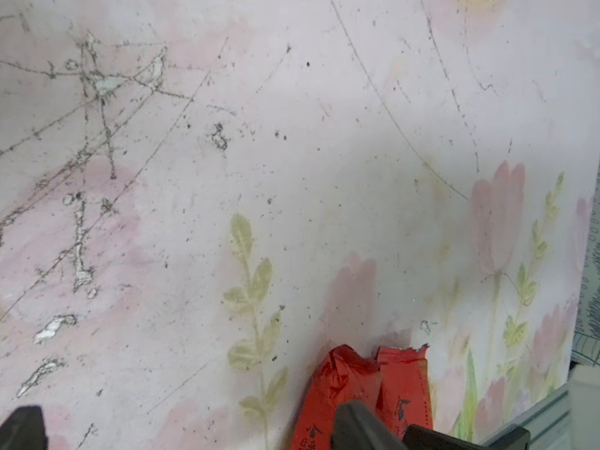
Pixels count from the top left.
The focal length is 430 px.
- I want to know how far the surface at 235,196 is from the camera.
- 8.7 inches
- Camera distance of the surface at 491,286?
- 18.2 inches
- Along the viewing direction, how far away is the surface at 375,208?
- 12.3 inches
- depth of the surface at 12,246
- 5.7 inches
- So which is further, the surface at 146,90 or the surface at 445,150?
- The surface at 445,150
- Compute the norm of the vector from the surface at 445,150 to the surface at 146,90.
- 10.0 inches
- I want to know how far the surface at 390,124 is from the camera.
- 12.1 inches
